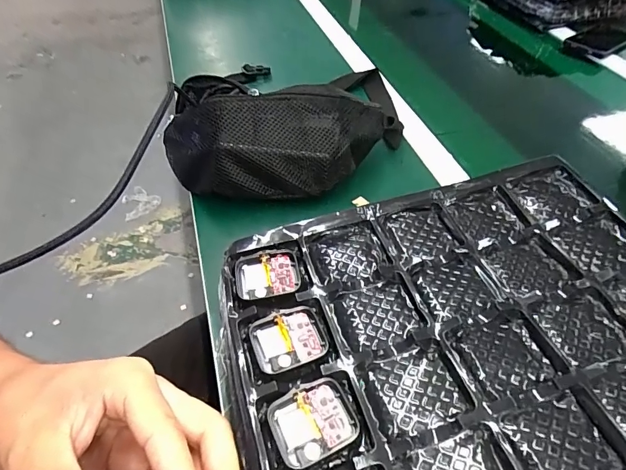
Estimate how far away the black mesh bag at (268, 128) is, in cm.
47.6
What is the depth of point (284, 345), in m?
0.242
